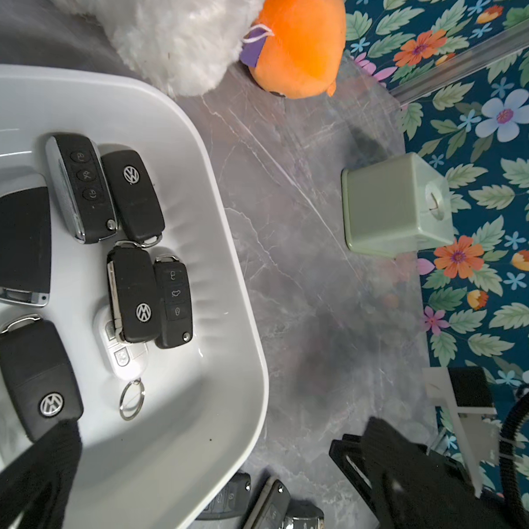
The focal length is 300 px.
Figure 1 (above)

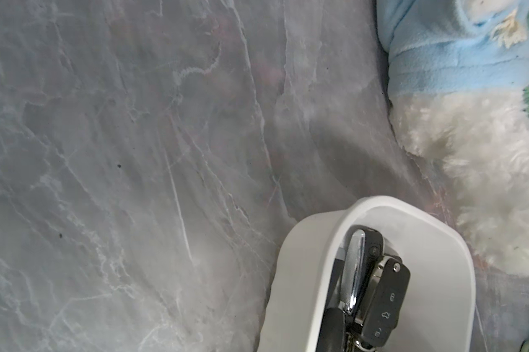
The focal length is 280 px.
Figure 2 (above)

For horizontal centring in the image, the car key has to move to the left.
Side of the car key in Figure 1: left.
